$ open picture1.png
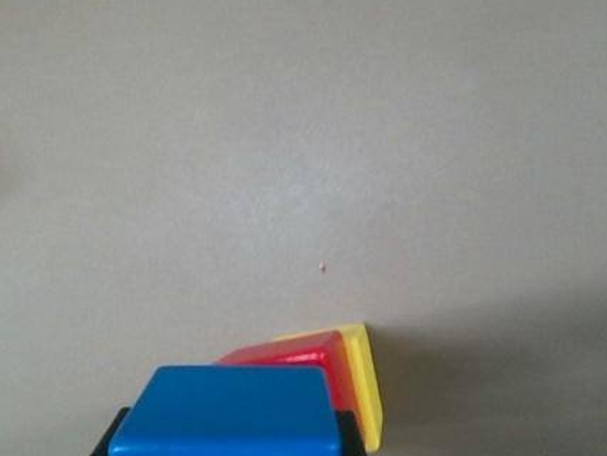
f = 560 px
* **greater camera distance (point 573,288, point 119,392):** Point 119,392.
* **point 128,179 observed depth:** 31.3 cm.
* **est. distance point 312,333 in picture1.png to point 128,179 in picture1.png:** 13.5 cm.
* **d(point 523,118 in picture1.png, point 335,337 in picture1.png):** 14.1 cm.
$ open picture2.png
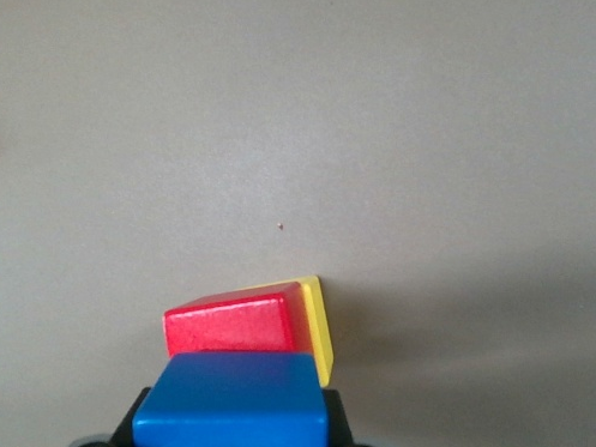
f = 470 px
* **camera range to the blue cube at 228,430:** 11.0 cm.
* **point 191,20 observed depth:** 27.7 cm.
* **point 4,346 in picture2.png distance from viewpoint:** 29.2 cm.
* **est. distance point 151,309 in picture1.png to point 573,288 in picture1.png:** 21.8 cm.
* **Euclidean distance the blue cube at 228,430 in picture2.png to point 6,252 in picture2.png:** 25.5 cm.
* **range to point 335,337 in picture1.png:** 24.3 cm.
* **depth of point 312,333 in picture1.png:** 28.9 cm.
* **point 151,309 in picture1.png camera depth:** 30.8 cm.
